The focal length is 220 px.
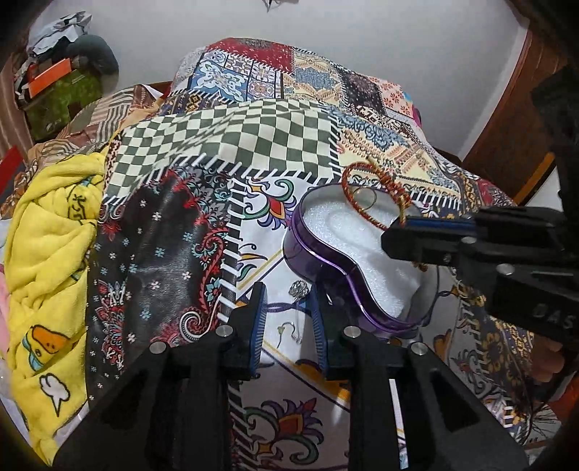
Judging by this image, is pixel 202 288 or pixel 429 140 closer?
pixel 202 288

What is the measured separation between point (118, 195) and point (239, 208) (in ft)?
0.430

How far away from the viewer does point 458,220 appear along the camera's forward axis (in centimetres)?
9.5

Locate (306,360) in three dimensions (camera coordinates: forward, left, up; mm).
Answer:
(106, -9, -68)

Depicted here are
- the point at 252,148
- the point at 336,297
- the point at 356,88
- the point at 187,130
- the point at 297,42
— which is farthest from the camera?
the point at 297,42

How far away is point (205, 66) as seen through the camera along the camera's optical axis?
13.81 inches

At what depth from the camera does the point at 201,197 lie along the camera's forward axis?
0.151 m

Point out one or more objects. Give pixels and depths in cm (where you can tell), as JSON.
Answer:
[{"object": "yellow cartoon-print blanket", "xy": [47, 232]}, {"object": "patchwork bedspread", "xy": [232, 141], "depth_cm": 16.3}]

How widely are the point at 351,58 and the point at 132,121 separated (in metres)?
1.352

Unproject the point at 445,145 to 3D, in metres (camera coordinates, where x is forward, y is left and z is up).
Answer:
(1.635, -1.492, 0.847)

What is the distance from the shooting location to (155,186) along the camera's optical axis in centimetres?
14.6

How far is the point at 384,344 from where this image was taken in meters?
0.071

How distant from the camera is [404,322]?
97mm

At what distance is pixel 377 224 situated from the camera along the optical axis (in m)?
0.133

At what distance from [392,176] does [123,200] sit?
261 millimetres

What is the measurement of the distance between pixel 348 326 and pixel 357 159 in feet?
0.547

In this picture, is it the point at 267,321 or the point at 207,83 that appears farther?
the point at 207,83

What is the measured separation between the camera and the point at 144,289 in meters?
0.116
